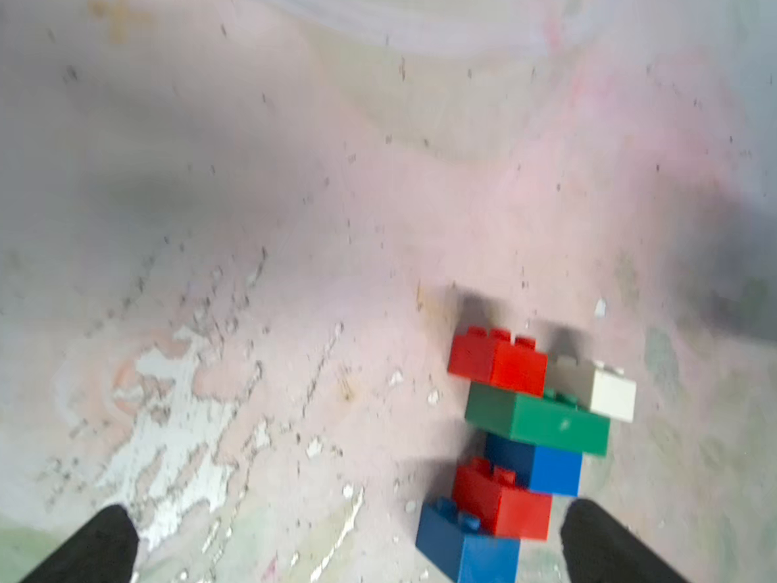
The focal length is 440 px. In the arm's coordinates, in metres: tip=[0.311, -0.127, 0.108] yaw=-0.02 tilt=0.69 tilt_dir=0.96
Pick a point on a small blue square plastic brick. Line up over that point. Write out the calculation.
Small blue square plastic brick: at (477, 558)
Where the gripper would land: (250, 407)
Gap right in the image ≈ 0.093 m
Gap up in the image ≈ -0.064 m
Image right, in the arm's axes = (cos(yaw), sin(yaw)) = (cos(-0.02), sin(-0.02)) = (1.000, -0.020)
Image up, in the arm's axes = (-sin(yaw), cos(yaw)) = (0.020, 1.000)
Move = gap right * image right + gap up * image up = 0.093 * (1.000, -0.020) + (-0.064) * (0.020, 1.000) = (0.092, -0.066) m
Target = tip + move = (0.311, -0.127) + (0.092, -0.066) = (0.403, -0.193) m
Distance to move = sqrt(0.092^2 + (-0.066)^2) = 0.113 m
Lined up already (within 0.02 m)? 0.113 >= 0.02, so no
